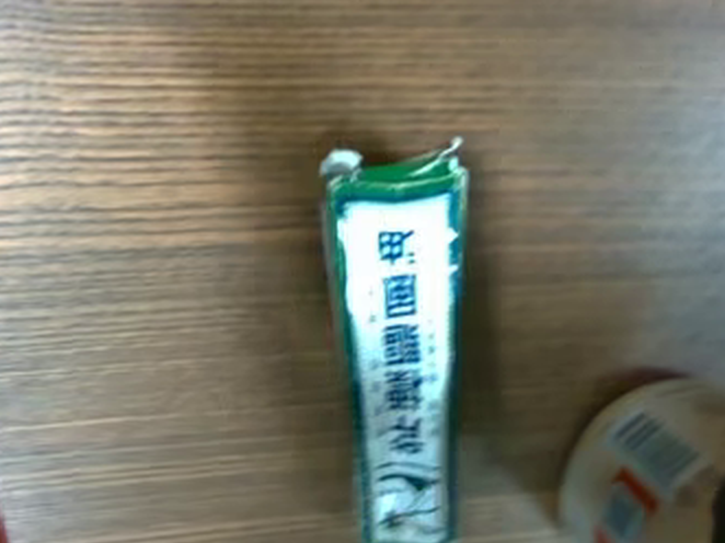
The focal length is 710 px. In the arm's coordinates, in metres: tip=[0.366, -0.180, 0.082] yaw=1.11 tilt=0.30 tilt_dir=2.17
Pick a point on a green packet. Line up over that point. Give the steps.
Green packet: pixel (393, 206)
Where the gripper would land: (295, 316)
Error right in the image ~ 0.015 m
Error up in the image ~ 0.034 m
Image right, in the arm's axes = (cos(yaw), sin(yaw)) = (cos(1.11), sin(1.11)) = (0.445, 0.896)
Image up, in the arm's axes = (-sin(yaw), cos(yaw)) = (-0.896, 0.445)
Move = error right * image right + error up * image up = 0.015 * (0.445, 0.896) + 0.034 * (-0.896, 0.445) = (-0.024, 0.029) m
New position = tip + move = (0.366, -0.180) + (-0.024, 0.029) = (0.342, -0.151) m
Distance to move = sqrt((-0.024)**2 + 0.029**2) = 0.038 m
Lined up before the move (within 0.02 m)? 0.038 >= 0.02, so no
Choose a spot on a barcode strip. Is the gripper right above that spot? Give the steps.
Barcode strip: pixel (656, 452)
Where the gripper would land: (295, 316)
Error right in the image ~ 0.088 m
Error up in the image ~ -0.030 m
Image right, in the arm's axes = (cos(yaw), sin(yaw)) = (cos(1.11), sin(1.11)) = (0.445, 0.896)
Image up, in the arm's axes = (-sin(yaw), cos(yaw)) = (-0.896, 0.445)
Move = error right * image right + error up * image up = 0.088 * (0.445, 0.896) + (-0.030) * (-0.896, 0.445) = (0.066, 0.065) m
New position = tip + move = (0.366, -0.180) + (0.066, 0.065) = (0.432, -0.115) m
Distance to move = sqrt(0.066**2 + 0.065**2) = 0.093 m
Lined up (within 0.02 m)? 0.093 >= 0.02, so no
